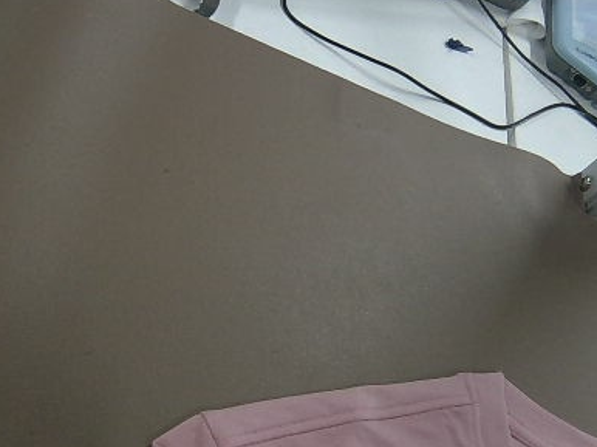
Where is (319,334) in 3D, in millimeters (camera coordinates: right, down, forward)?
(9, 50, 321)

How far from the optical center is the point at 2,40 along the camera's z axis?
1.112 ft

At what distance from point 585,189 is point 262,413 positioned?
0.273 meters

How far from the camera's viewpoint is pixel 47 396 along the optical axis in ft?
0.843

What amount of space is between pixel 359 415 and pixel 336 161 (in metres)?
0.142

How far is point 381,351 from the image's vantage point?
33.0 cm

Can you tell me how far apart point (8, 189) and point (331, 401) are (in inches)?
6.37

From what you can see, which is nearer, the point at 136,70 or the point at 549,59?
the point at 136,70

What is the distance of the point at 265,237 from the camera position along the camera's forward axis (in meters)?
0.339

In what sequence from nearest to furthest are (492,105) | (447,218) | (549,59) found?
(447,218) → (492,105) → (549,59)

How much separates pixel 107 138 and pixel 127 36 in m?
0.071

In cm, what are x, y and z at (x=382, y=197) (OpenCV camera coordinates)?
(4.5, -1.4, 38.7)

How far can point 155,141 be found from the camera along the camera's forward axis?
1.128 ft

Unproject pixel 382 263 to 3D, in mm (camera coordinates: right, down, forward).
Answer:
(42, 20, 360)

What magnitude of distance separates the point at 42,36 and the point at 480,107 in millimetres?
424

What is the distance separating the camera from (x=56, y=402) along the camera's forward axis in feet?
0.844

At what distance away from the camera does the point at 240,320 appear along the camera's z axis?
308 mm

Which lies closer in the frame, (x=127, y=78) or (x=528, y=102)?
(x=127, y=78)

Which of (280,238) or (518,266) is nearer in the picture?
(280,238)

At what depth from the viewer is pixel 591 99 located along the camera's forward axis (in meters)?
0.742

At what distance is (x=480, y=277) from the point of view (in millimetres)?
384

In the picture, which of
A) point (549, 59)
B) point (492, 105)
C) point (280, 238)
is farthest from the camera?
point (549, 59)

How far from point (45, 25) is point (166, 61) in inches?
2.41
